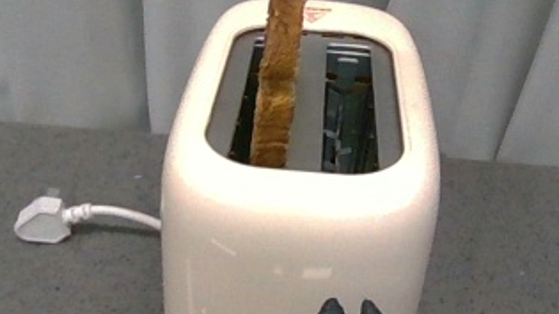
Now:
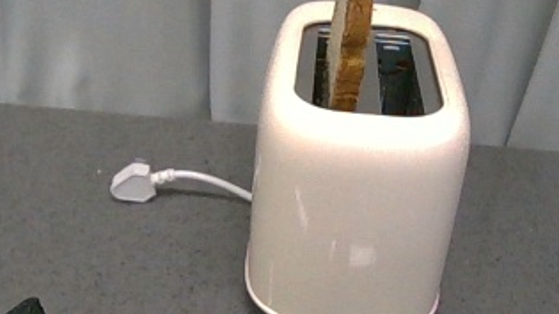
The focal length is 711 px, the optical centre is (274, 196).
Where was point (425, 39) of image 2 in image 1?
[388, 51]
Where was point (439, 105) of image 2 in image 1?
[398, 152]
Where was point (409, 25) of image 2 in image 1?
[370, 31]
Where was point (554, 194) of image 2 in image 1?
[550, 223]
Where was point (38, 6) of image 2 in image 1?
out of view
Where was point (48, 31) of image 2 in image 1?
out of view
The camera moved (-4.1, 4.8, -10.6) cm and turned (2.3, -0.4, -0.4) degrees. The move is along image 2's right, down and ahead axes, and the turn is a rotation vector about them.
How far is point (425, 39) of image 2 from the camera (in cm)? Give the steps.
Match in image 1: (388, 51)
Lens distortion: small
Corrected for the turn = (388, 51) rotated by (-2.3, 0.4, 0.4) degrees = (393, 81)
Disparity in y = 81 - 39 = 42 px
Pixels from centre = 81 - 196 = -115 px
Depth = (focal length * move down - pixels from centre * move ahead) / disparity = (711 * 4.8 - (-115) * (-10.6)) / 42 = (3412.8 - 1219) / 42 = 2193.8 / 42 = 52.2 cm
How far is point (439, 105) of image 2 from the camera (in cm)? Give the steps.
Match in image 1: (398, 152)
Lens distortion: small
Corrected for the turn = (398, 152) rotated by (-2.3, 0.4, 0.4) degrees = (403, 181)
Disparity in y = 181 - 105 = 76 px
Pixels from centre = 181 - 196 = -15 px
Depth = (focal length * move down - pixels from centre * move ahead) / disparity = (711 * 4.8 - (-15) * (-10.6)) / 76 = (3412.8 - 159) / 76 = 3253.8 / 76 = 42.8 cm
